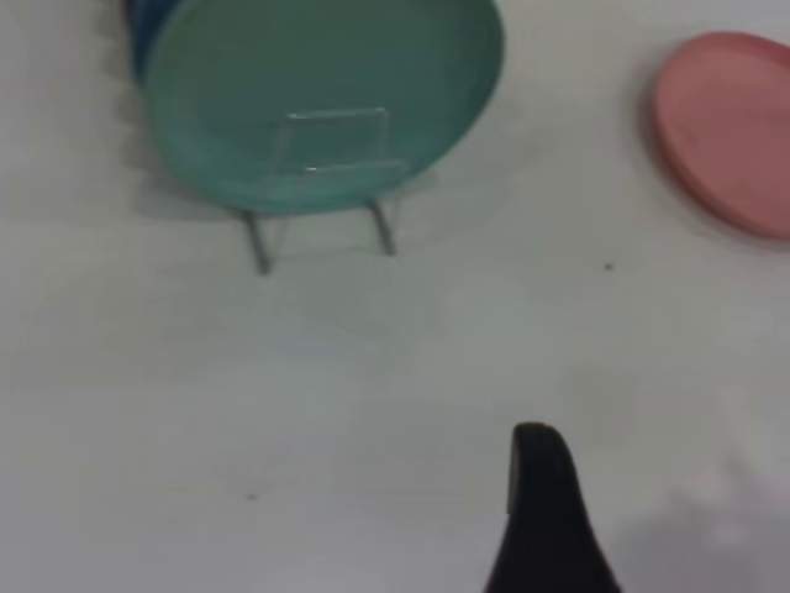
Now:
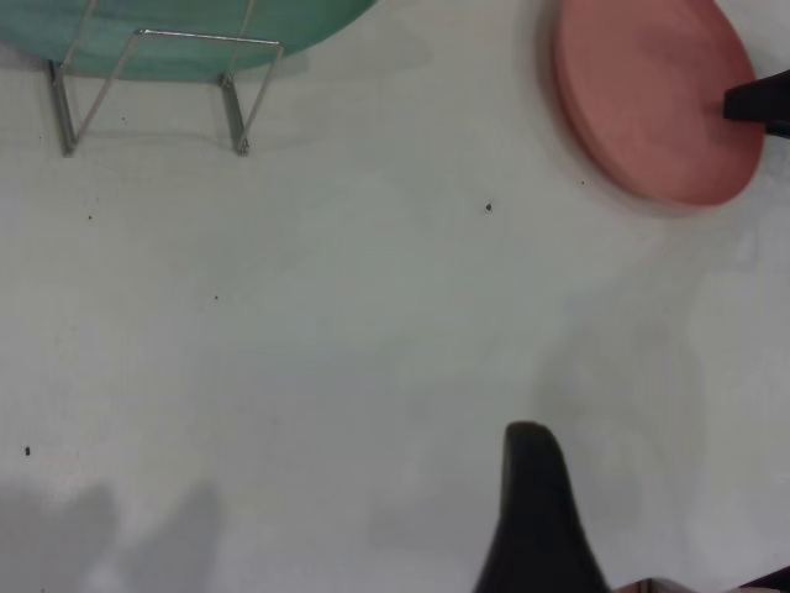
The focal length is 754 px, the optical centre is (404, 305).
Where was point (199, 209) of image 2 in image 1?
[364, 301]
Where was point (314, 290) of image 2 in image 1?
[463, 353]
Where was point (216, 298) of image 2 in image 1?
[386, 367]
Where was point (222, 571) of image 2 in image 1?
out of view
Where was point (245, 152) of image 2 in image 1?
[393, 253]
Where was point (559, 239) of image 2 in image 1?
[675, 286]
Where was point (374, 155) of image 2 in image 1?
[496, 239]
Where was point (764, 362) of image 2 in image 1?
out of view
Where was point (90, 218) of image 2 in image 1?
[286, 318]
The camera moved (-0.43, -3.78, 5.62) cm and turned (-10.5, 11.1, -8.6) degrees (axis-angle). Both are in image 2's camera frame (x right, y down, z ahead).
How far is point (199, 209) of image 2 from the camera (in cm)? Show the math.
In image 1: (364, 301)
Lens distortion: small
With the camera's turn undone = (364, 301) rotated by (10.5, -11.1, 8.6) degrees = (224, 141)
Shift in y = 141 - 209 = -68 px
Pixels from centre = 141 - 305 = -164 px
Depth = (focal length * move down - pixels from centre * move ahead) / shift = (754 * (-3.78) - (-164) * 5.62) / (-68) = (-2850.12 - (-921.68)) / (-68) = -1928.44 / (-68) = 28.4 cm
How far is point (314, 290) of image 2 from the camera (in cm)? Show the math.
In image 1: (463, 353)
Lens distortion: small
With the camera's turn undone = (463, 353) rotated by (10.5, -11.1, 8.6) degrees = (319, 212)
Shift in y = 212 - 290 = -78 px
Pixels from centre = 212 - 305 = -93 px
Depth = (focal length * move down - pixels from centre * move ahead) / shift = (754 * (-3.78) - (-93) * 5.62) / (-78) = (-2850.12 - (-522.66)) / (-78) = -2327.46 / (-78) = 29.8 cm
